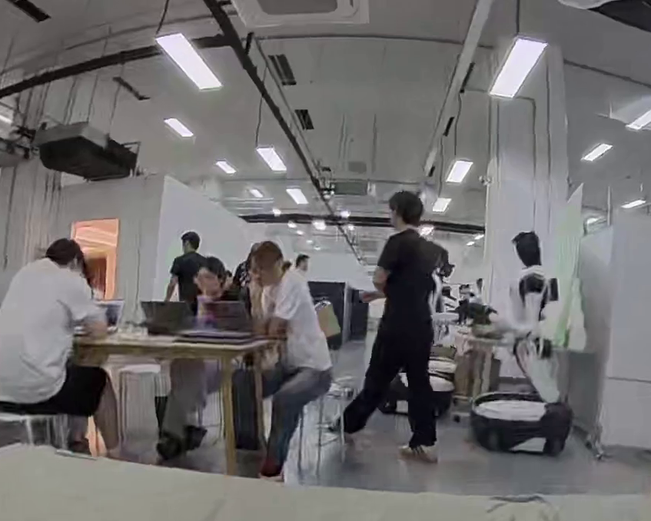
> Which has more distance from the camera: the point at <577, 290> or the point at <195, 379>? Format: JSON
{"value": "point at <577, 290>"}
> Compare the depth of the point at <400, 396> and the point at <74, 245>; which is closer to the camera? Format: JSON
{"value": "point at <74, 245>"}
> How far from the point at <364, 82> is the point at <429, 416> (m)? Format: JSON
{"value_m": 6.07}
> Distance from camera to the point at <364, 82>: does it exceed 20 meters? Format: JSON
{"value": false}
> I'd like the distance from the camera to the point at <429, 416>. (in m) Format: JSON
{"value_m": 2.55}
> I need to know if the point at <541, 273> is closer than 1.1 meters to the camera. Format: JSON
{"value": false}
